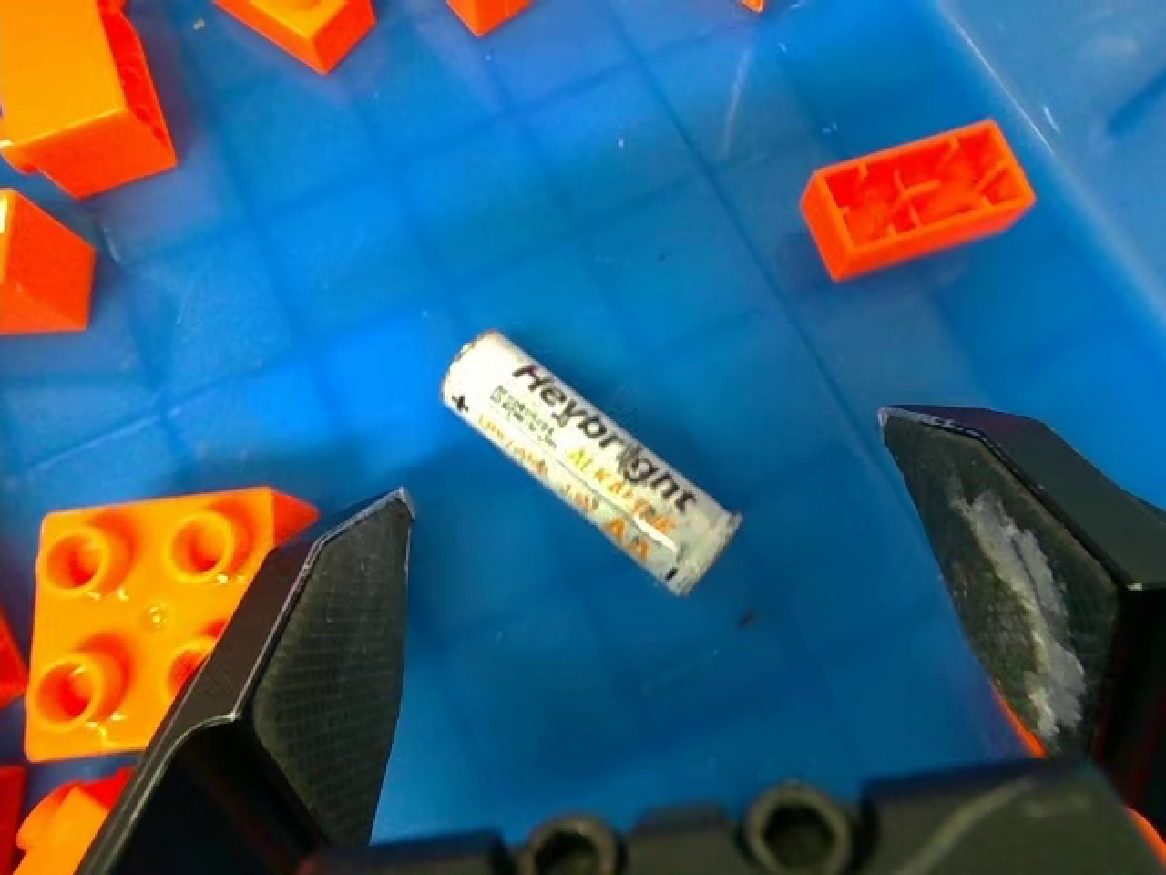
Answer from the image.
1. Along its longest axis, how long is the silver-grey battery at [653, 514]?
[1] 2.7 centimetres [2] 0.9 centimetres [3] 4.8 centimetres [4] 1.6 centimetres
3
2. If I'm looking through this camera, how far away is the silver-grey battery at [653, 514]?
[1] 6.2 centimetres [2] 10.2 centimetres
2
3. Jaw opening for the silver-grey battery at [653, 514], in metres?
0.013 metres
